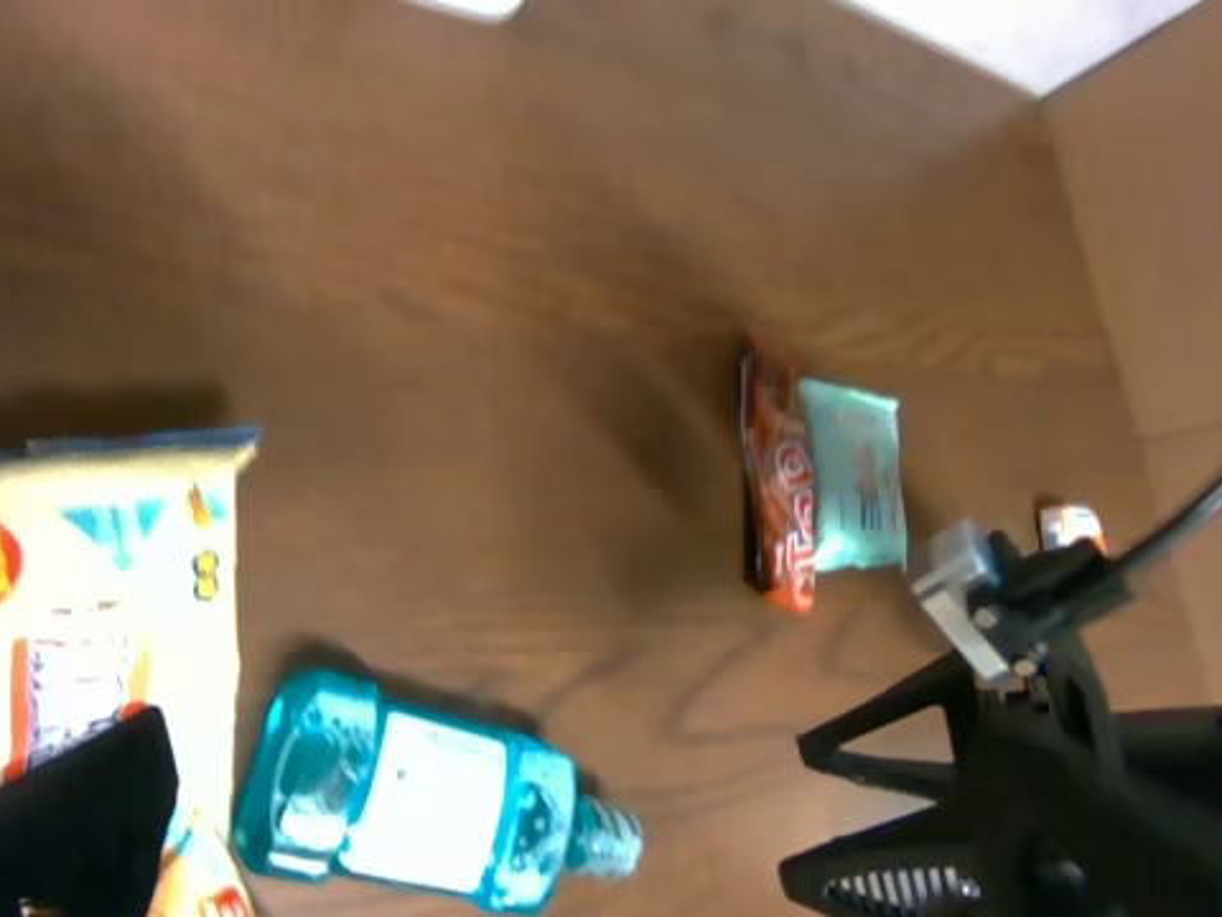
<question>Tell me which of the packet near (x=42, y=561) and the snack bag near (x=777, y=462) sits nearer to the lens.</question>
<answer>The packet is closest.</answer>
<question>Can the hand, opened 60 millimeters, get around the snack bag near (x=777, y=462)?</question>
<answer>Yep.</answer>
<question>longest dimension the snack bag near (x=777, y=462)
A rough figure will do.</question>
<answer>close to 160 millimeters</answer>
